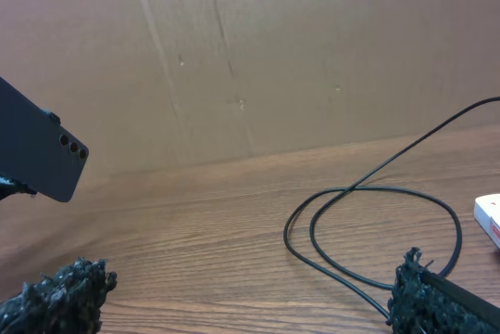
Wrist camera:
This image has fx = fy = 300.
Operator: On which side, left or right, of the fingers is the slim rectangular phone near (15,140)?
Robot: left
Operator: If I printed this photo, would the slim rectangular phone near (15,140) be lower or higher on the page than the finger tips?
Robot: higher
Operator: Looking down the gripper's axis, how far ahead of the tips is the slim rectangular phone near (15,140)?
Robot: 19.7 cm
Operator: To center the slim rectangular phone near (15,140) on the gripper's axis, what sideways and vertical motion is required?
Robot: 22.9 cm left, 2.6 cm down
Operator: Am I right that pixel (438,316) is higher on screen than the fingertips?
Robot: no
